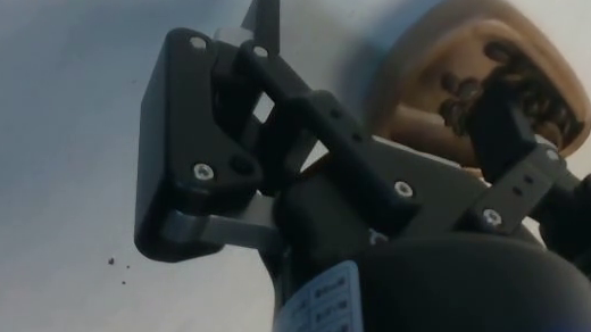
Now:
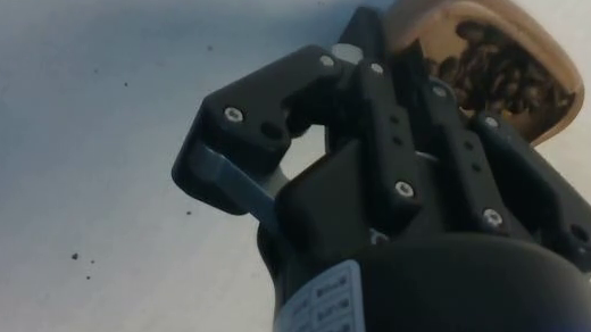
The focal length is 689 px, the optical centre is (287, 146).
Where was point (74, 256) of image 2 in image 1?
[110, 261]
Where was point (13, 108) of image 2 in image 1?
[54, 120]
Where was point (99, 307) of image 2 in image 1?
[134, 312]
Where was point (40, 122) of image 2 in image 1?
[80, 133]
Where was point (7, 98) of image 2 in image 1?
[49, 111]
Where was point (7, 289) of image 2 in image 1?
[46, 294]
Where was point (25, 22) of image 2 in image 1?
[67, 38]
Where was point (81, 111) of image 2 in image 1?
[119, 123]
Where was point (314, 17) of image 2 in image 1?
[344, 30]
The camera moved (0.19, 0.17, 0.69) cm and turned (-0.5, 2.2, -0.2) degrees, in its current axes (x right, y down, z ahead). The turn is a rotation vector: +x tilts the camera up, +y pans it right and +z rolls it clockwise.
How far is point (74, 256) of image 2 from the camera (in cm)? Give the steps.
Match in image 1: (110, 261)
Lens distortion: small
Without the rotation = (110, 261) rotated by (0.5, -2.2, 0.2) degrees = (81, 255)
Disparity in x = 81 - 74 = 7 px, too small to triangulate
Estimated depth: about 33.7 cm
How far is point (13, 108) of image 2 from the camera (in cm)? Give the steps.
Match in image 1: (54, 120)
Lens distortion: small
Without the rotation = (54, 120) rotated by (0.5, -2.2, 0.2) degrees = (24, 113)
Disparity in x = 24 - 13 = 11 px
Pixels from centre = 24 - 287 = -263 px
Depth = (focal length * move right - pixels from centre * move ahead) / disparity = (689 * 0.19 - (-263) * 0.69) / 11 = (130.91 - (-181.47)) / 11 = 312.38 / 11 = 28.4 cm
